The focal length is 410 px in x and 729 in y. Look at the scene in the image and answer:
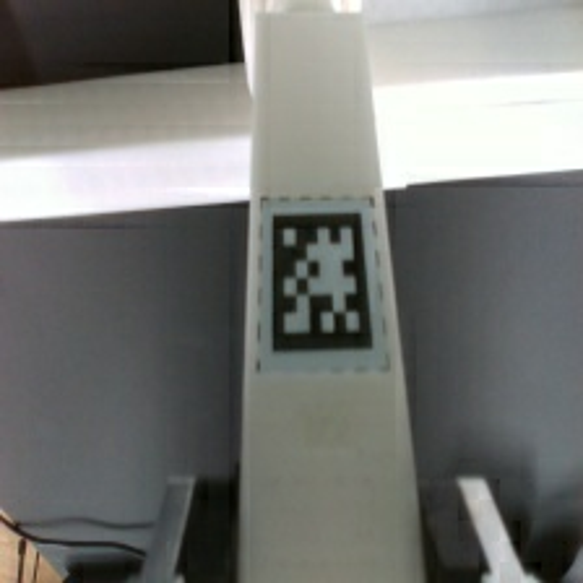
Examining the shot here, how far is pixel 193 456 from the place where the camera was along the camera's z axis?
1.140ft

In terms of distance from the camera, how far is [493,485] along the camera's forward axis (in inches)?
14.16

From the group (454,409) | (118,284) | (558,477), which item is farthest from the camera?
(558,477)

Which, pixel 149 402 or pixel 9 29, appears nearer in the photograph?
pixel 9 29

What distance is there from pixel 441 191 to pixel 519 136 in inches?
2.01

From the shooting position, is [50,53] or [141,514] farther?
[141,514]

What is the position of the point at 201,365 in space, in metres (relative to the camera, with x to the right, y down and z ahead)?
(-0.066, 0.031, 0.290)

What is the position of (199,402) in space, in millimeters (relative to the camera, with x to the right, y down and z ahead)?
(-73, 49, 310)

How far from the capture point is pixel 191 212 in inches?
8.91

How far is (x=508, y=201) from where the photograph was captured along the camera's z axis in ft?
0.714

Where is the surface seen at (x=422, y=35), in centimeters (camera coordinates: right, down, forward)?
(5.3, -5.9, 17.0)

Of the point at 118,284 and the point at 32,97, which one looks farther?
the point at 118,284

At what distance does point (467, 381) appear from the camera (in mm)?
292

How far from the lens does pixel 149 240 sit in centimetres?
23.7

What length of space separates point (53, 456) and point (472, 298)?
1.115 ft

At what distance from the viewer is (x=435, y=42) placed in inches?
6.60

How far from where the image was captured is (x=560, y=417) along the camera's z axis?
0.310m

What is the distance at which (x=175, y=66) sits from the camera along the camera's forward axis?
0.186m

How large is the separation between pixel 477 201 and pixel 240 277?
0.135m

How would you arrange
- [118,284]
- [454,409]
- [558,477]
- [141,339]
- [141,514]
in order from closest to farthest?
[118,284] → [141,339] → [454,409] → [558,477] → [141,514]

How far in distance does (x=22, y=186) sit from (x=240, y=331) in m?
0.131

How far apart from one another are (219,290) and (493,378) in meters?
0.192
